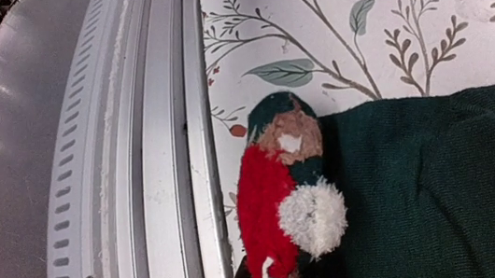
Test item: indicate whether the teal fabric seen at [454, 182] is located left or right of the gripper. right
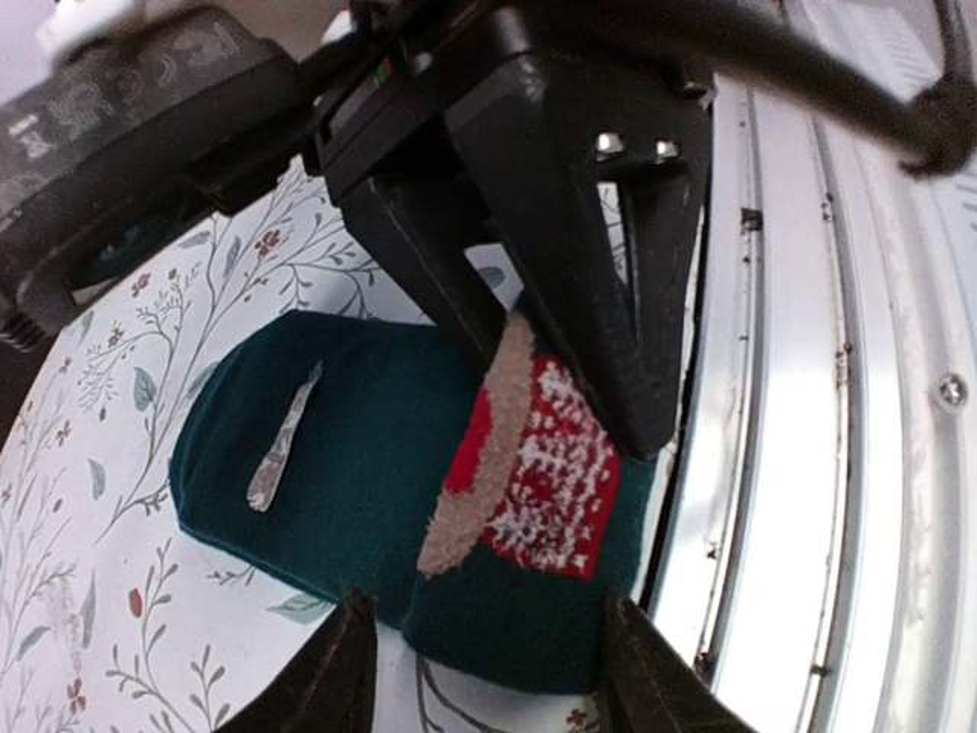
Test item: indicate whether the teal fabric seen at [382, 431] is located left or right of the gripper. left
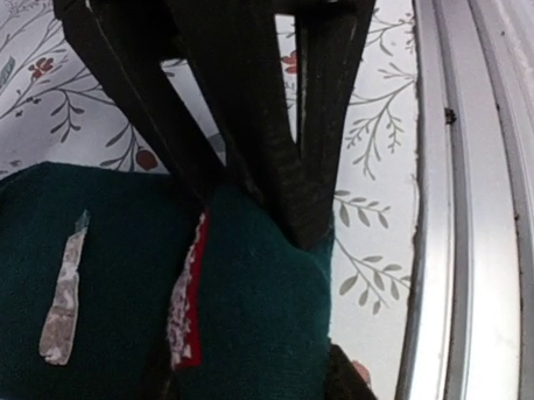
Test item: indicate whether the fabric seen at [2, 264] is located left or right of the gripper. left
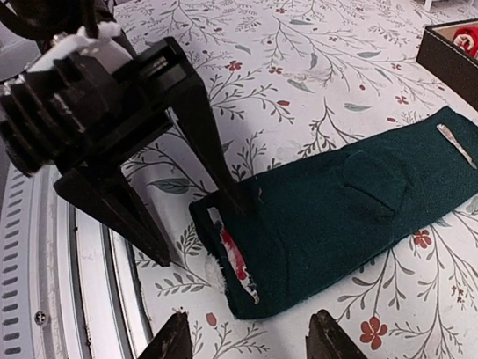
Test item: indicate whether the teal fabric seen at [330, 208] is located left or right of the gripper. right
